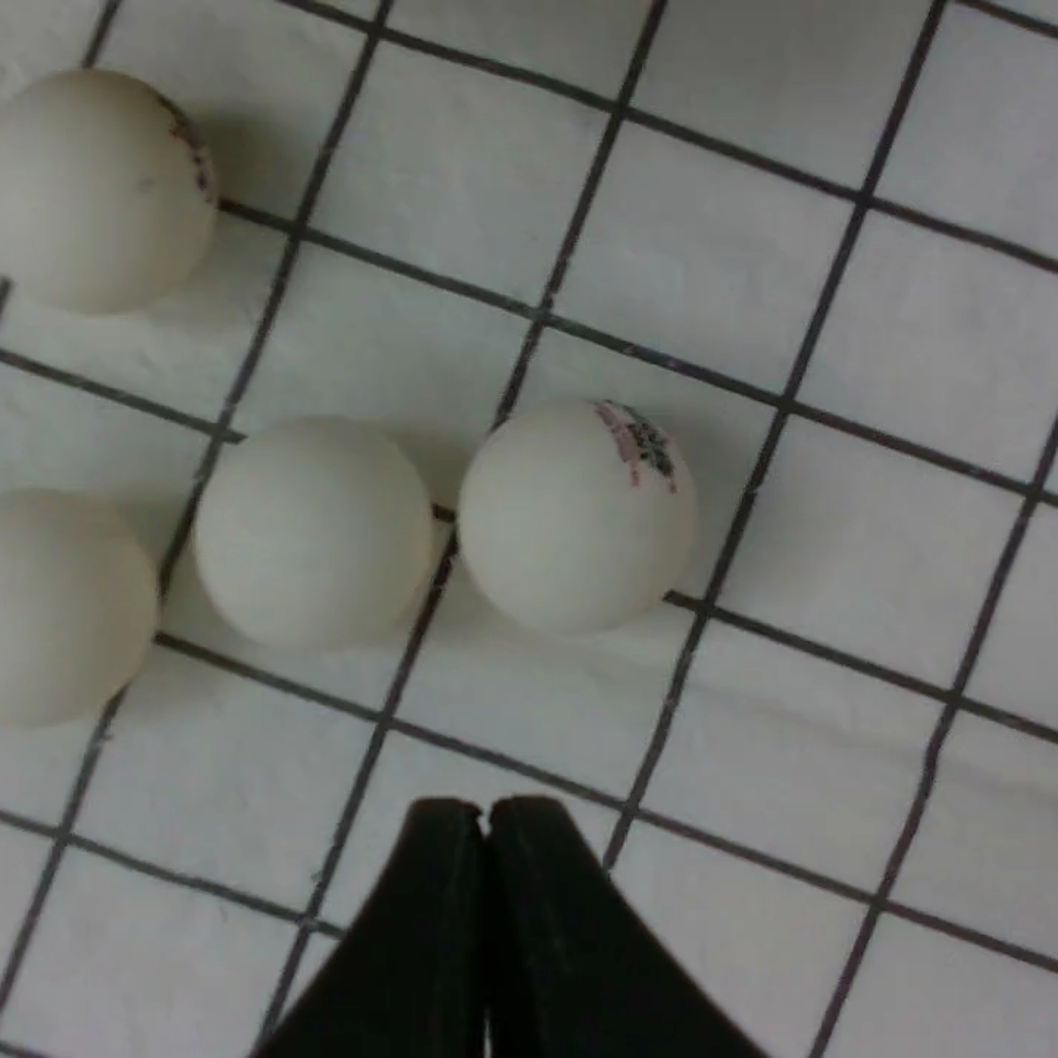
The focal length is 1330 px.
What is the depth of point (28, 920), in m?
0.246
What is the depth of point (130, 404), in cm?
24.7
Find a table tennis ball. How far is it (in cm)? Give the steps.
Position in the image: (91, 188)
Edges: (39, 83), (148, 301)
Span in pixels = √((148 - 39)² + (301 - 83)²) = 244 px
True span ≈ 3.8 cm
Distance from the camera = focal length · true span / span in pixels = 1330 · 3.8 / 244 = 20.7 cm
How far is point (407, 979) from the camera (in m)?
0.084
